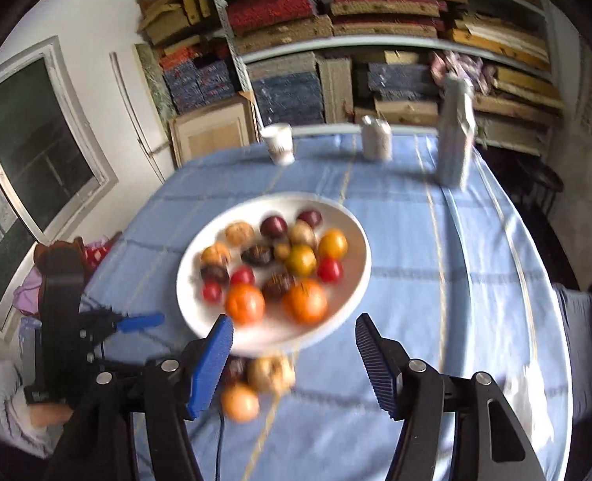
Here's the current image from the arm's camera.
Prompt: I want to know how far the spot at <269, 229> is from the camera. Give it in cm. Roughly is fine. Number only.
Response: 34

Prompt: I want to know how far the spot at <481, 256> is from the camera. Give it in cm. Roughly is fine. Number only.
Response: 27

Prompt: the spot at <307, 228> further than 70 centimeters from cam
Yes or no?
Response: No.

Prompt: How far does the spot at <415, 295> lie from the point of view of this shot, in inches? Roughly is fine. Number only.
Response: 10

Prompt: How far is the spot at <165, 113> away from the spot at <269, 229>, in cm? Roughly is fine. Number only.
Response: 163

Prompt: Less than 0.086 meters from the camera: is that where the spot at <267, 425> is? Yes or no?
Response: No.

